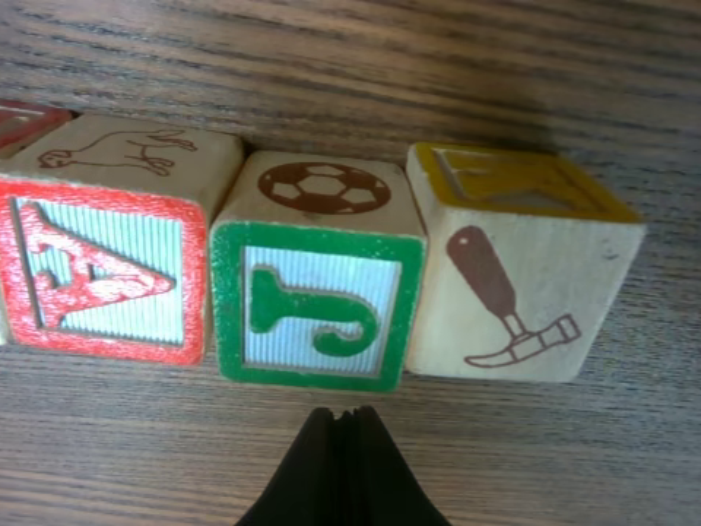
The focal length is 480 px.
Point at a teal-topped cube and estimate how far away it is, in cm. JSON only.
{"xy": [319, 246], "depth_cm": 6.4}
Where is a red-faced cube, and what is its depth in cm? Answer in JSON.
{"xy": [101, 202], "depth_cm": 6.1}
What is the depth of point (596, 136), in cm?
8.8
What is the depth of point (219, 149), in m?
0.08
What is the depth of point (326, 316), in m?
0.07
